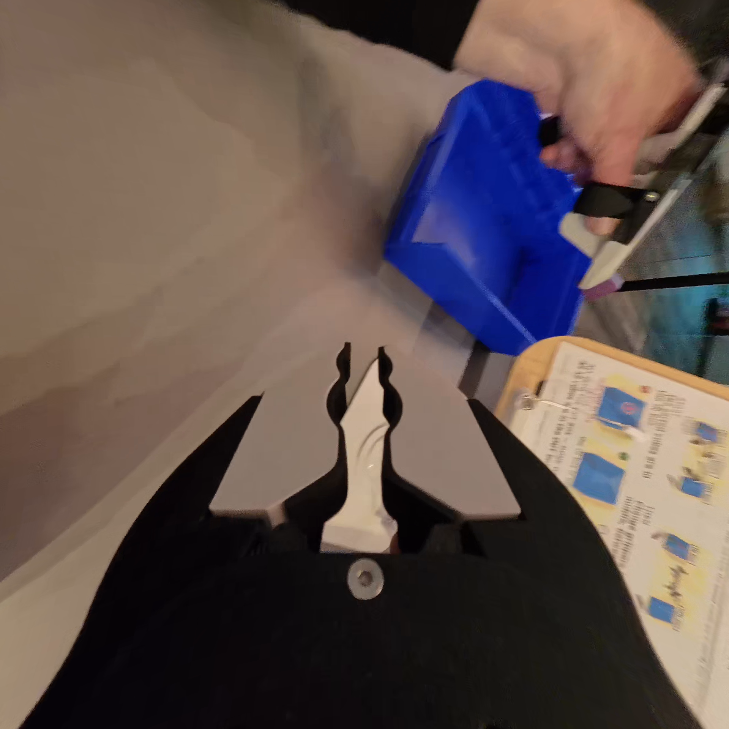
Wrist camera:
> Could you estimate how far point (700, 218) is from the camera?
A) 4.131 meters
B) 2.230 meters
A
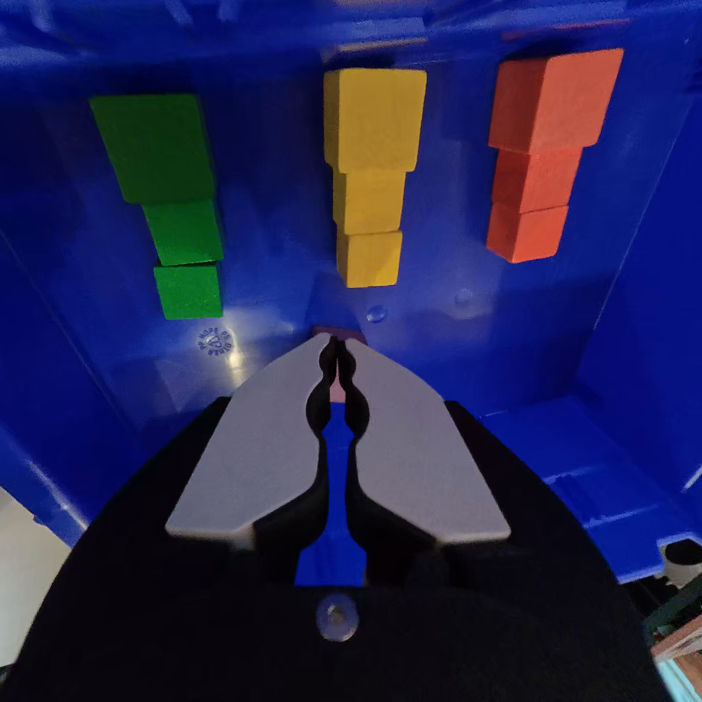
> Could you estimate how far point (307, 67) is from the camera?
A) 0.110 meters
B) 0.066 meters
A
